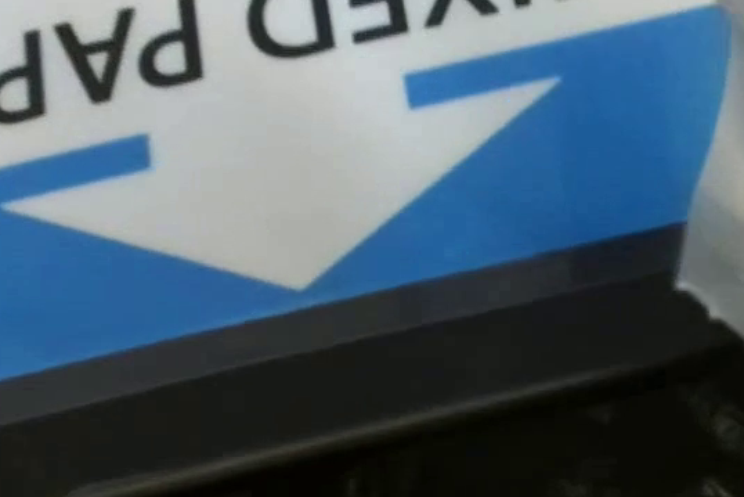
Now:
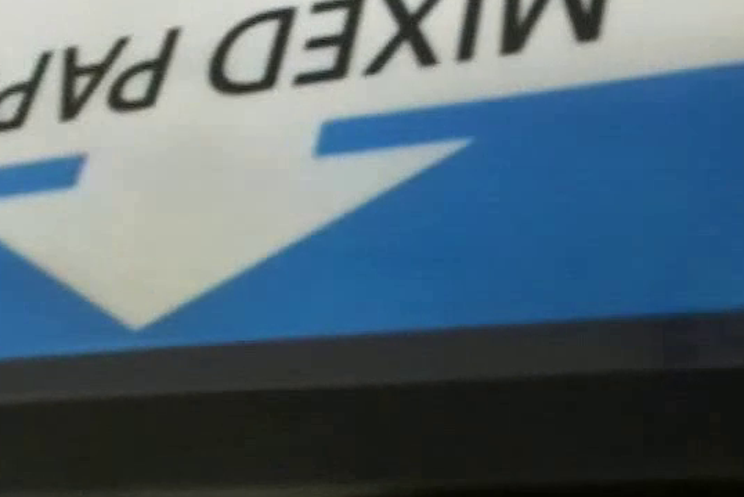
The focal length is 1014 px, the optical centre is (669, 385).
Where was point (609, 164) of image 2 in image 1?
[692, 85]
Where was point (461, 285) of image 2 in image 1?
[601, 202]
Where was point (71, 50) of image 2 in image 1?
[62, 28]
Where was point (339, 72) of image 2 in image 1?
[399, 26]
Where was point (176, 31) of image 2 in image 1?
out of view
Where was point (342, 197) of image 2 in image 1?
[459, 142]
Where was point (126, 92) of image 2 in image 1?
[160, 65]
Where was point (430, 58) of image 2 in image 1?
[489, 6]
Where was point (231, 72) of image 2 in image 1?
[278, 35]
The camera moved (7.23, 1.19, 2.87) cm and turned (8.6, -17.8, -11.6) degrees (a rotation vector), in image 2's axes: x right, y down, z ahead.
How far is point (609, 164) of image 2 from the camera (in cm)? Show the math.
Same point in image 1: (692, 85)
Lens distortion: small
Corrected for the turn = (692, 85) rotated by (-8.6, 17.8, 11.6) degrees = (1060, 275)
Shift in x = 1060 - 609 = 451 px
Pixels from centre = 1060 - 669 = 391 px
Depth = (focal length * move right - pixels from centre * move ahead) / shift = (1014 * 7.23 - 391 * 2.87) / 451 = (7331.22 - 1122.17) / 451 = 6209.05 / 451 = 13.8 cm
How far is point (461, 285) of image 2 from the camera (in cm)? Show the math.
Same point in image 1: (601, 202)
Lens distortion: small
Corrected for the turn = (601, 202) rotated by (-8.6, 17.8, 11.6) degrees = (942, 375)
Shift in x = 942 - 461 = 481 px
Pixels from centre = 942 - 669 = 273 px
Depth = (focal length * move right - pixels from centre * move ahead) / shift = (1014 * 7.23 - 273 * 2.87) / 481 = (7331.22 - 783.51) / 481 = 6547.71 / 481 = 13.6 cm
